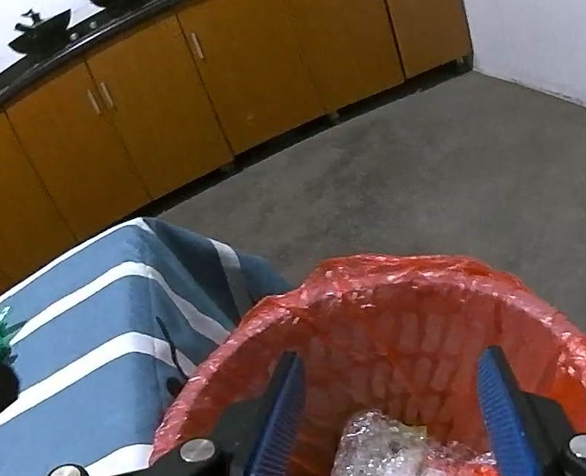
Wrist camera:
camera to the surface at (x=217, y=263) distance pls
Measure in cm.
That's 71.7 cm.
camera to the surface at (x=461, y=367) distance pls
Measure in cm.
That's 34.7 cm.
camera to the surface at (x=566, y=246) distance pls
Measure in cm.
That's 92.8 cm.
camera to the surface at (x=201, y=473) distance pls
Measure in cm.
That's 7.6 cm.
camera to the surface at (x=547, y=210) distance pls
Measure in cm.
That's 104.8 cm.
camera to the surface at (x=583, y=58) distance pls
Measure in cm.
That's 127.0 cm.
